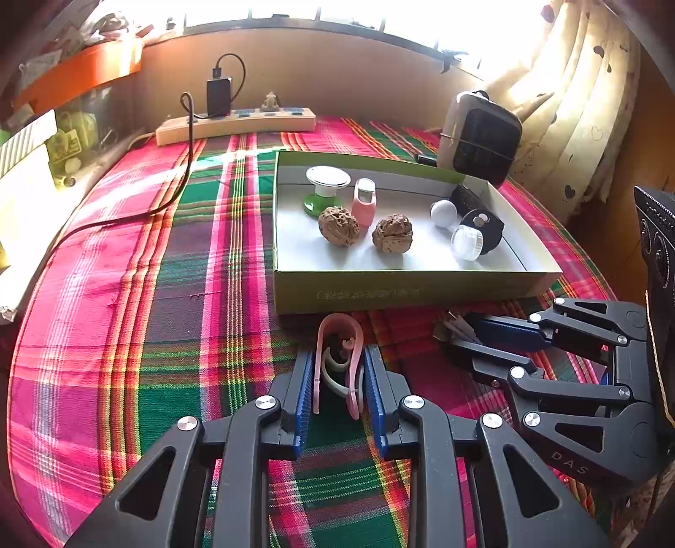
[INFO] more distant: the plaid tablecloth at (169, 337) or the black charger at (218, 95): the black charger
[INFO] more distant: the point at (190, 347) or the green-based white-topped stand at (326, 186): the green-based white-topped stand at (326, 186)
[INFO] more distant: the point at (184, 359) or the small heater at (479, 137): the small heater at (479, 137)
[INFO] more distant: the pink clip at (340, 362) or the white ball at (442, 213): the white ball
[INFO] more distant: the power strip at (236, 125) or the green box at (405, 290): the power strip
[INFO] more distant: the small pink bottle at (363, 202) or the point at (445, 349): the small pink bottle at (363, 202)
